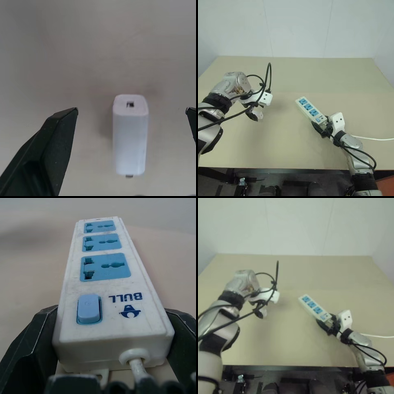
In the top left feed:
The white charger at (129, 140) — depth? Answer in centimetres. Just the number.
10.7
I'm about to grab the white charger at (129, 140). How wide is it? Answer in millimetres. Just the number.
23
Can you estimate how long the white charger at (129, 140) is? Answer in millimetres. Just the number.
58
